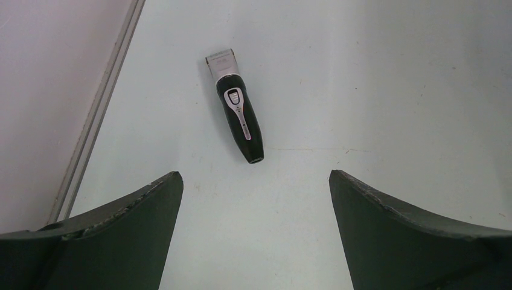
What depth would a depth sensor at the camera report for the clipper?
Answer:
By my estimate, the clipper is 38.3 centimetres from the camera.
Before I pick it up, is the clipper wider than 8 centimetres?
Answer:
no
